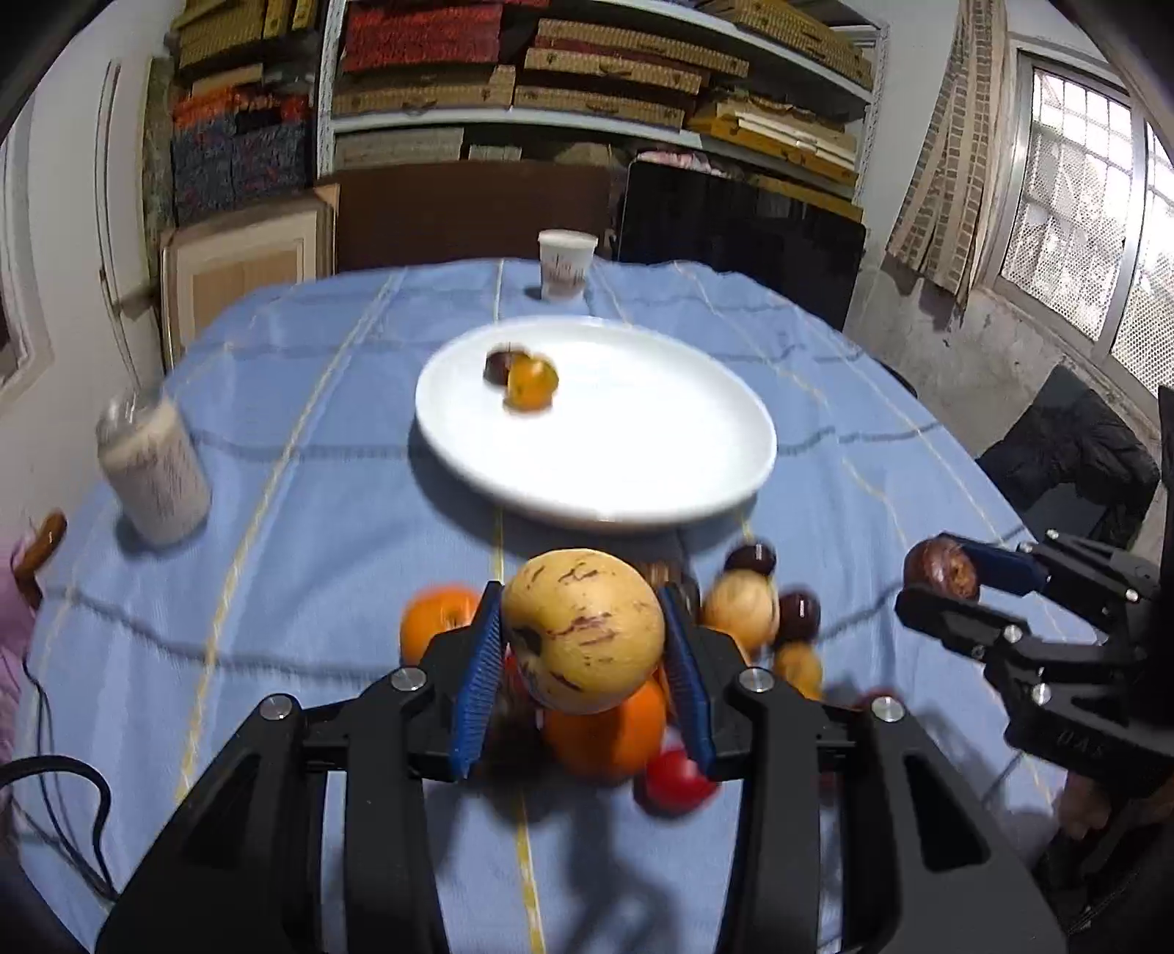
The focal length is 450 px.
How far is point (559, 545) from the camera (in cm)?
25.2
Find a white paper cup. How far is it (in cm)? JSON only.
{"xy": [566, 265], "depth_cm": 49.3}
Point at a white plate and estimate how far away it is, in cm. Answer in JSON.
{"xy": [661, 456], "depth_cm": 31.1}
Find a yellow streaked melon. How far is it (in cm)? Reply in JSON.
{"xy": [584, 632], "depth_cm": 9.1}
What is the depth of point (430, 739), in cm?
6.4
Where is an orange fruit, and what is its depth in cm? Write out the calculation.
Location: (530, 382)
Opposite edges: (531, 356), (531, 411)
Apparent size = 411 − 356 = 55 px
Physical size ≈ 4.0 cm
Distance from the camera = focal length × physical size ÷ apparent size = 450 × 4.0 ÷ 55 = 32.7 cm
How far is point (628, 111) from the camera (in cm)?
102.0
